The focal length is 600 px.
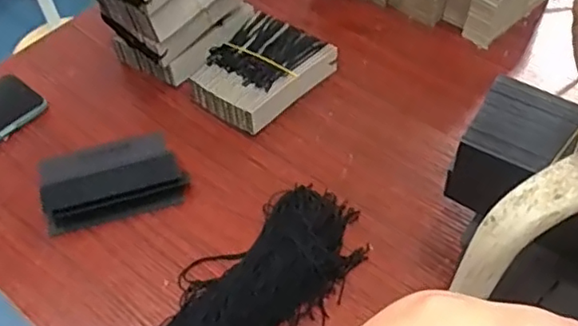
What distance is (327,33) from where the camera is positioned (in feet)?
2.387

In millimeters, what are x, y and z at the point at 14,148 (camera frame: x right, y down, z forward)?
(-286, -15, 627)

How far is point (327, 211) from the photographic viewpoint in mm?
522

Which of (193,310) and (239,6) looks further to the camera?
(239,6)

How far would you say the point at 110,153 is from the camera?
601 millimetres

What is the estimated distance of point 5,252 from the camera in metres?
0.551

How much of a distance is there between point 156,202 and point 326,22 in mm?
326

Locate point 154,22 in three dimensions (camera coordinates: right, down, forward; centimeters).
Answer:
(-13.0, -13.5, 58.5)

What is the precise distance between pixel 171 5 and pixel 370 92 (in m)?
0.224

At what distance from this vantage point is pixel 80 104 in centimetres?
70.1

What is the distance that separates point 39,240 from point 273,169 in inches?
8.98

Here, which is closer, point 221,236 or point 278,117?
point 221,236

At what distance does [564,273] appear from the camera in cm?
41.0

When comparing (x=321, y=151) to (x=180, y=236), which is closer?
(x=180, y=236)

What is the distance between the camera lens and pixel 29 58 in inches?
28.52

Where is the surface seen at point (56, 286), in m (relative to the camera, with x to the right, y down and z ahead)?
(-0.203, 0.108, 0.521)

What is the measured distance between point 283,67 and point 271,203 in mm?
155

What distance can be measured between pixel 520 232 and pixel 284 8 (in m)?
0.596

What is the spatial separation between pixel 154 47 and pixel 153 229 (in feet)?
0.638

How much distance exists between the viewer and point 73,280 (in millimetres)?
521

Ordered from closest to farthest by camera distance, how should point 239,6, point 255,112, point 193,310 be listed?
point 193,310 → point 255,112 → point 239,6

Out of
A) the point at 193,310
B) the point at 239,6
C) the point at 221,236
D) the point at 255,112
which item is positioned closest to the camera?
the point at 193,310

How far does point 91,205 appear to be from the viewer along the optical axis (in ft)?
1.796
